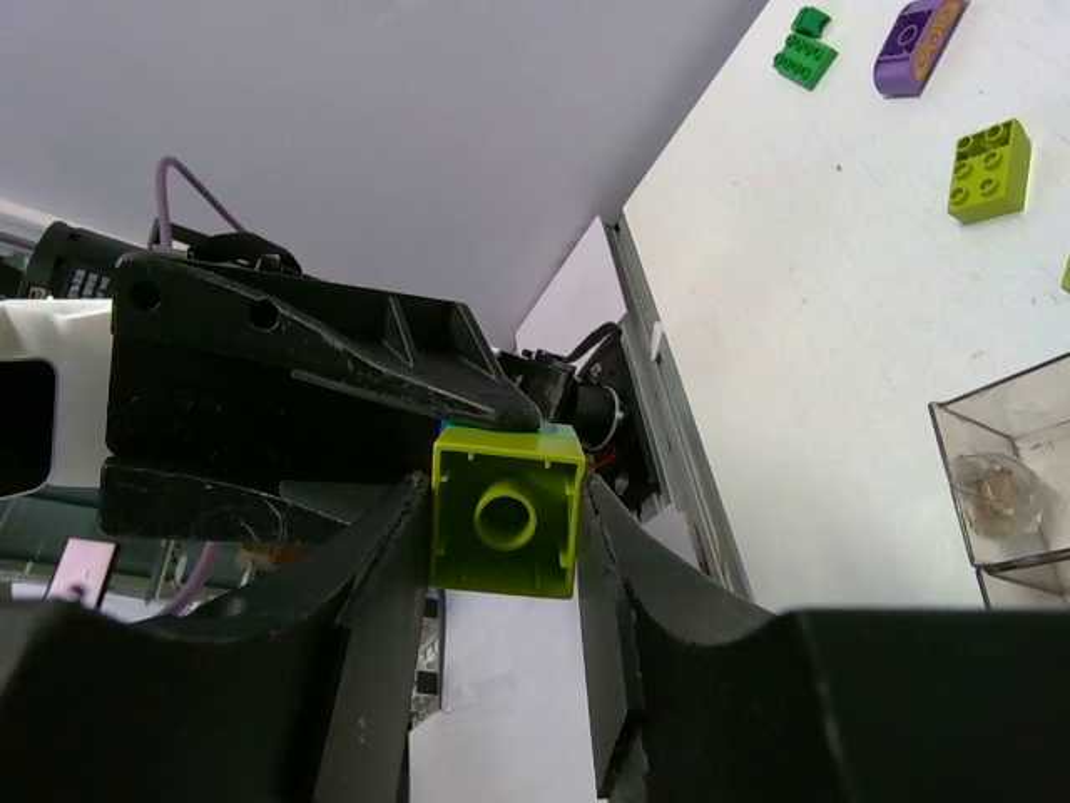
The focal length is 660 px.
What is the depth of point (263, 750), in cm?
5.9
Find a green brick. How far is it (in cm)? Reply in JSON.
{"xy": [805, 59], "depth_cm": 54.5}
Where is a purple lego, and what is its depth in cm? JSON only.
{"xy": [923, 29], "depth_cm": 42.6}
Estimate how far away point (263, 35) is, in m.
0.65
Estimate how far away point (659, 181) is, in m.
0.73
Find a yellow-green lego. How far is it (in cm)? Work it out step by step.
Position in the image: (990, 179)
Edges: (985, 219), (996, 126)
Size in the image = √((996 − 985)² + (219 − 126)²) = 94 px
True size ≈ 5.3 cm
Depth = focal length × true size / size in the image = 660 × 5.3 / 94 = 37.2 cm
